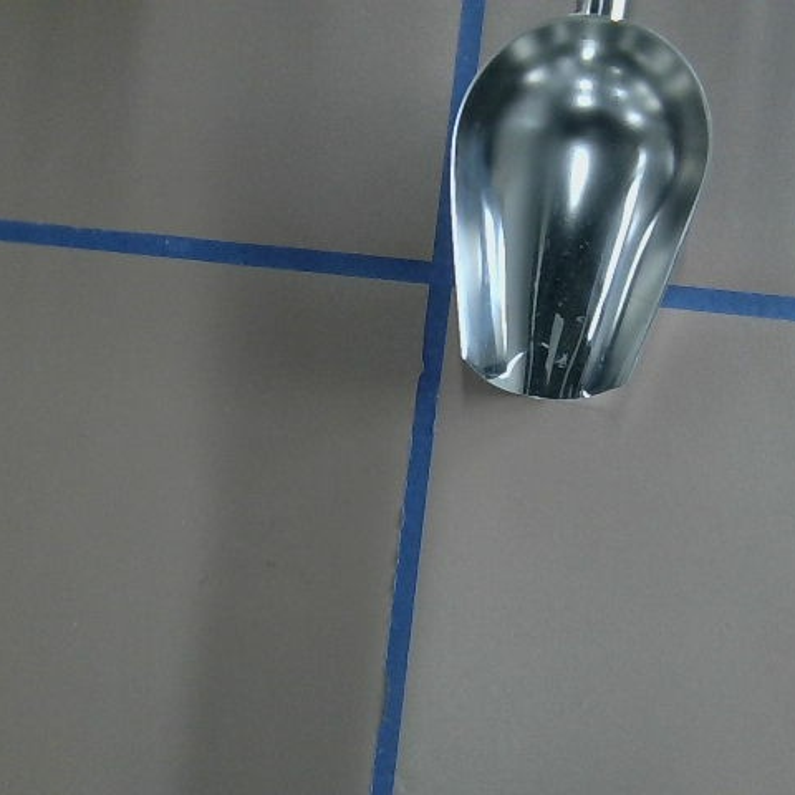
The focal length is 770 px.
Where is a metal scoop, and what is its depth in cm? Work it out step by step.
Pixel: (580, 207)
Endpoints: (449, 199), (696, 199)
Apparent size = 696 - 449 = 247 px
Real size ~ 9.5 cm
Depth = focal length * real size / apparent size = 770 * 9.5 / 247 = 29.6 cm
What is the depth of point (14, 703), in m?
0.363
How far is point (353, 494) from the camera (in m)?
0.346
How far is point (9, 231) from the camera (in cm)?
35.8
